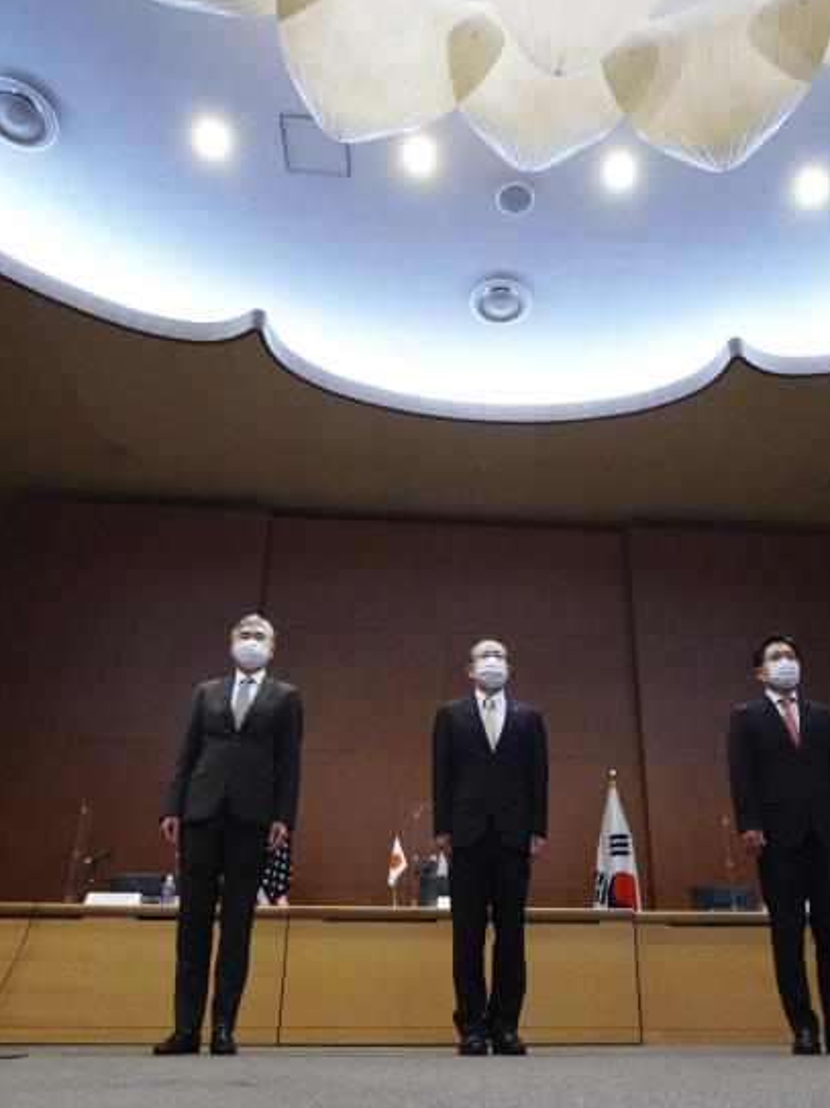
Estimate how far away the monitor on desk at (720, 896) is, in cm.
485.2
